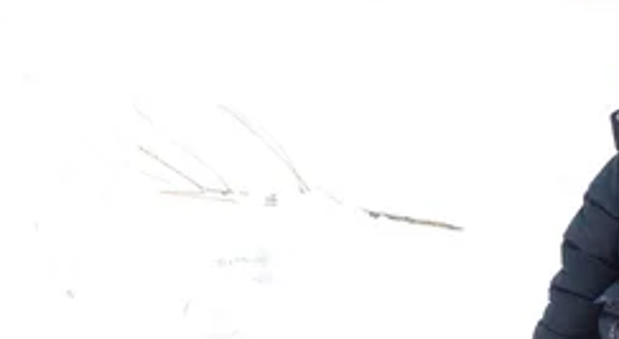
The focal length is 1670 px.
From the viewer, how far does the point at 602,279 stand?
3752mm

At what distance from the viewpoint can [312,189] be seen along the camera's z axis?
5.64 meters

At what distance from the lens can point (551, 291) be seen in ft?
12.6

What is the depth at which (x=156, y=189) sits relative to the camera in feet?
18.1
